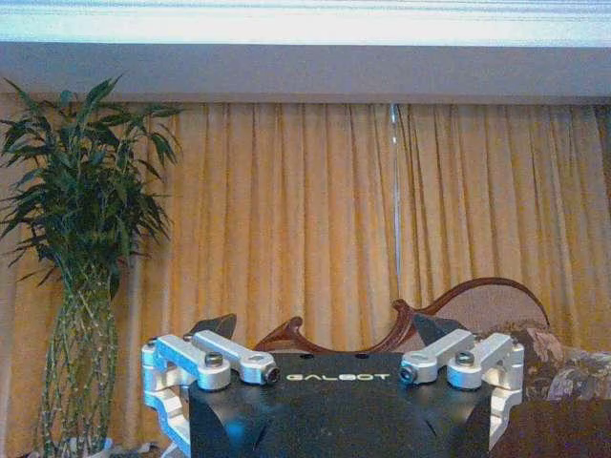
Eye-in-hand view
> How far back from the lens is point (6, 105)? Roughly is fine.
2.3 m
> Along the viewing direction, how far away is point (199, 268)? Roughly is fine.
2.5 m
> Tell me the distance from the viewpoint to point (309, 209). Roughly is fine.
2.6 m
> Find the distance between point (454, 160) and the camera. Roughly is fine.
2.7 m
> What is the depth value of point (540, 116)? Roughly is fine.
2.8 m
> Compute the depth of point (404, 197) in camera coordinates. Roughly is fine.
2.6 m
